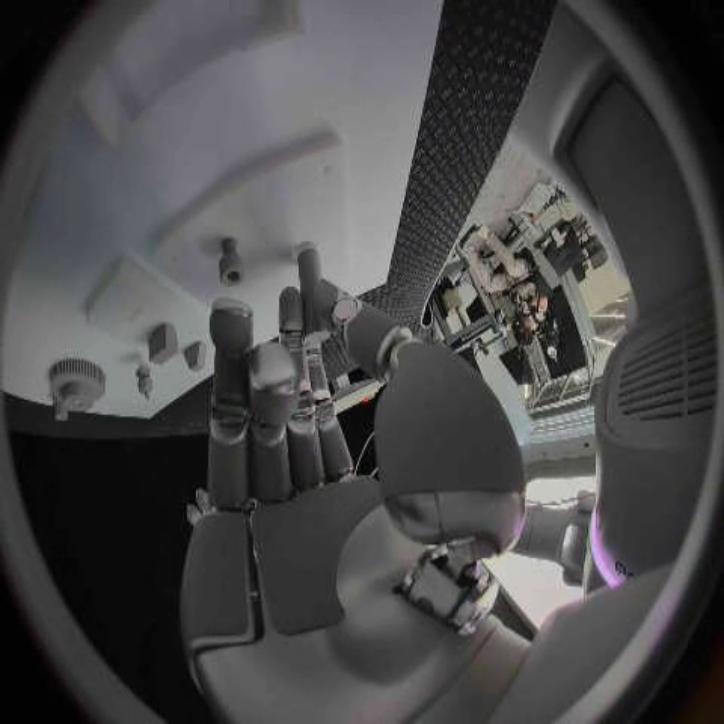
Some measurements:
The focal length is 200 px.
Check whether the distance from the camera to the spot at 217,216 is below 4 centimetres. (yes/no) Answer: No.
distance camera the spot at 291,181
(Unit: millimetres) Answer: 85 millimetres.
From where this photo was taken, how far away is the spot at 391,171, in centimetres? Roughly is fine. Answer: 11 centimetres.
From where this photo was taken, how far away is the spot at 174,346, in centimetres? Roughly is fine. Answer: 11 centimetres.
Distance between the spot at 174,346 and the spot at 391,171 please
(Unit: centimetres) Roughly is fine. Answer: 18 centimetres.
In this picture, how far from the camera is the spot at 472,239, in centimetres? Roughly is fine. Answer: 186 centimetres.
